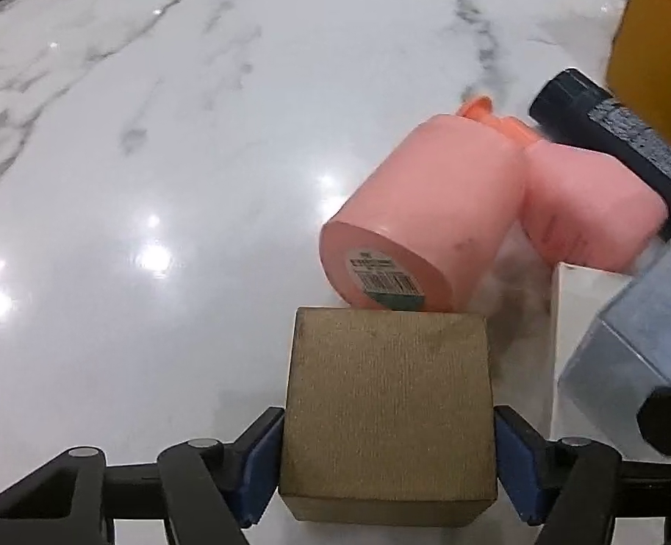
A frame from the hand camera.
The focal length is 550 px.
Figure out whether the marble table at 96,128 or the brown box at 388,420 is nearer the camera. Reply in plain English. Going with the brown box.
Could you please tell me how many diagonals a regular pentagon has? A regular pentagon has five diagonals.
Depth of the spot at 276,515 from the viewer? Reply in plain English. About 17.5 cm.
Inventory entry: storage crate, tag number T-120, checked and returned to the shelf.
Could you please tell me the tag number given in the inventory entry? T-120
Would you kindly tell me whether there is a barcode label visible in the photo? Yes, a label with a barcode is visible.
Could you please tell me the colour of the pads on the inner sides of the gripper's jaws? The pads are dark blue.
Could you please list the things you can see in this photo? There is a gold-brown box between gripper jaws, two pink containers, a black cylindrical object, a white box-like object, a grey angular object and part of a yellow-brown object on a marble-patterned surface.
